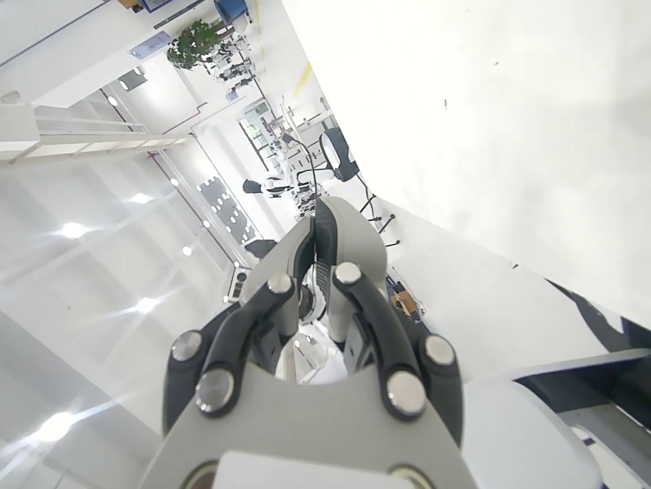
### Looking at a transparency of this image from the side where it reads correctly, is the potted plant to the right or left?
Left

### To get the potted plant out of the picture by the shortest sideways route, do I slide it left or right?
Left

